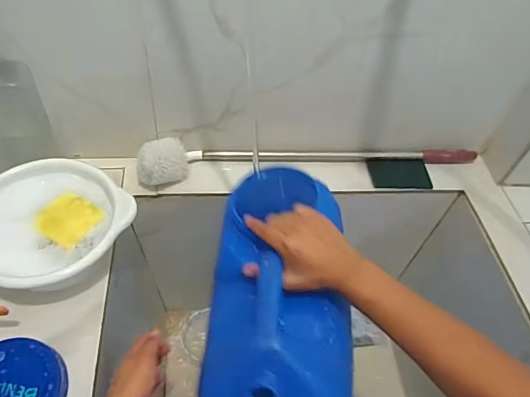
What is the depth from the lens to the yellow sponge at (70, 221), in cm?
58.8
